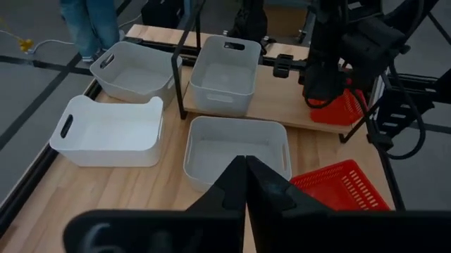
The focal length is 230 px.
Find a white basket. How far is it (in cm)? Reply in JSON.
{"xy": [107, 135], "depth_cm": 51.6}
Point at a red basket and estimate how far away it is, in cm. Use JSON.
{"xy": [337, 183], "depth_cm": 49.1}
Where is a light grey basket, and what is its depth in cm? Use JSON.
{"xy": [224, 71], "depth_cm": 60.5}
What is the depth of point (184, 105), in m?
0.532
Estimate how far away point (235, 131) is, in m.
0.506
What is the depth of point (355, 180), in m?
0.463
